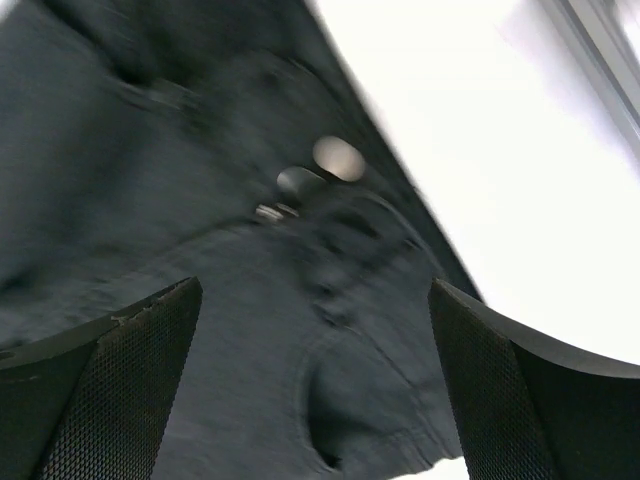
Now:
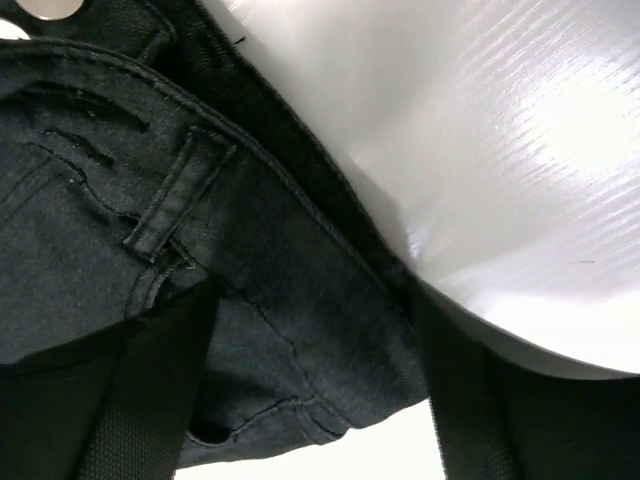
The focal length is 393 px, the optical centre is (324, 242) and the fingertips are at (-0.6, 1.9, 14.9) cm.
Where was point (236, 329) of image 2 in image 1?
[359, 374]
